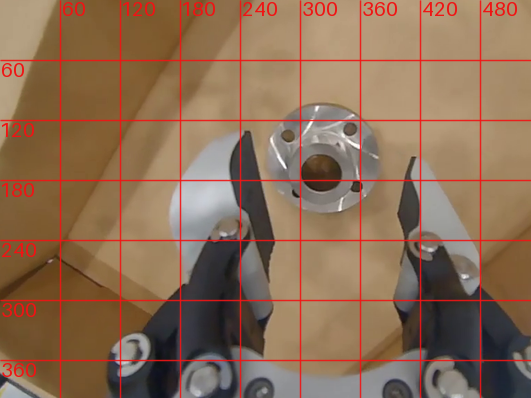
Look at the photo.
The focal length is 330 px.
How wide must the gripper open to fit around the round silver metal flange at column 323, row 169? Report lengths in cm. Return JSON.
{"estimate_cm": 5.3}

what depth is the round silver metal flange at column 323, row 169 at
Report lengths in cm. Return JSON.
{"estimate_cm": 16.1}

